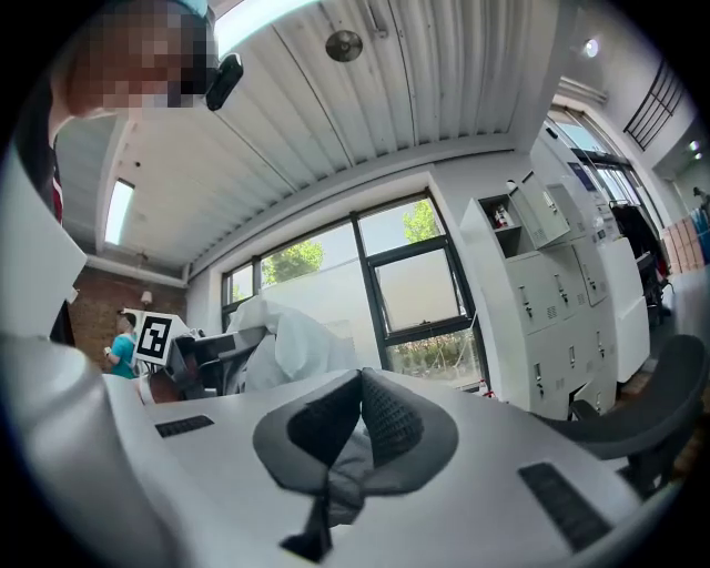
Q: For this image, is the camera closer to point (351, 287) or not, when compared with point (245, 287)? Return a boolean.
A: True
